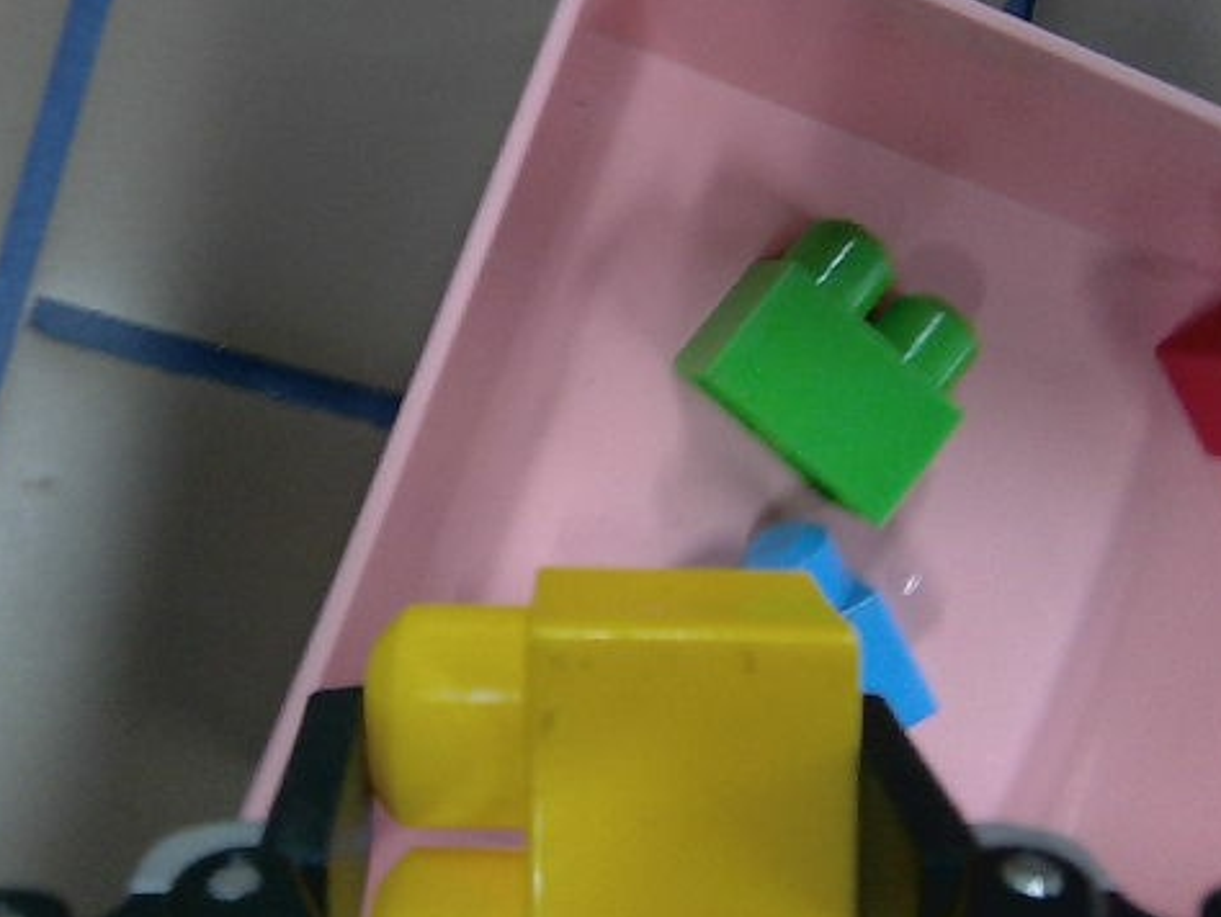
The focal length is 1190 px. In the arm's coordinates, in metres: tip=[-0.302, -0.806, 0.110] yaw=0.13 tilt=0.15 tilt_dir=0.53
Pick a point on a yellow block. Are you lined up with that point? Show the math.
Yellow block: at (647, 756)
Going straight down, the gripper lands at: (611, 738)
Offset right in the picture ≈ -0.001 m
Offset up in the picture ≈ 0.007 m
Picture right, in the arm's axes = (cos(yaw), sin(yaw)) = (cos(0.13), sin(0.13)) = (0.992, 0.130)
Picture up, in the arm's axes = (-sin(yaw), cos(yaw)) = (-0.130, 0.992)
Move = offset right × picture right + offset up × picture up = -0.001 × (0.992, 0.130) + 0.007 × (-0.130, 0.992) = (-0.002, 0.007) m
Target = tip + move = (-0.302, -0.806) + (-0.002, 0.007) = (-0.304, -0.799) m
Distance to move = √((-0.002)² + 0.007²) = 0.007 m
Lined up (within 0.02 m)? 0.007 < 0.02, so yes
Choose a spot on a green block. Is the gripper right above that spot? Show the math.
Green block: at (835, 379)
Going straight down, the gripper lands at: (611, 738)
Offset right in the picture ≈ 0.077 m
Offset up in the picture ≈ 0.035 m
Picture right, in the arm's axes = (cos(yaw), sin(yaw)) = (cos(0.13), sin(0.13)) = (0.992, 0.130)
Picture up, in the arm's axes = (-sin(yaw), cos(yaw)) = (-0.130, 0.992)
Move = offset right × picture right + offset up × picture up = 0.077 × (0.992, 0.130) + 0.035 × (-0.130, 0.992) = (0.072, 0.045) m
Target = tip + move = (-0.302, -0.806) + (0.072, 0.045) = (-0.230, -0.761) m
Distance to move = √(0.072² + 0.045²) = 0.085 m
Lined up (within 0.02 m)? 0.085 ≥ 0.02, so no
